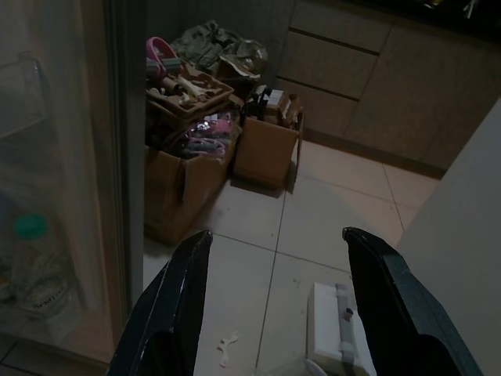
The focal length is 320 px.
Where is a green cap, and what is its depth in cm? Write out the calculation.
Pixel: (30, 226)
Edge pixels: (30, 214), (30, 240)
Size in pixels = 240 - 214 = 26 px
Real size: about 2.9 cm
Distance = focal length * real size / size in pixels = 320 * 2.9 / 26 = 35.7 cm
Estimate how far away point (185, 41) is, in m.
1.246
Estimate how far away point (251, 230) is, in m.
1.085
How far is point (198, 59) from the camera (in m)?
1.206
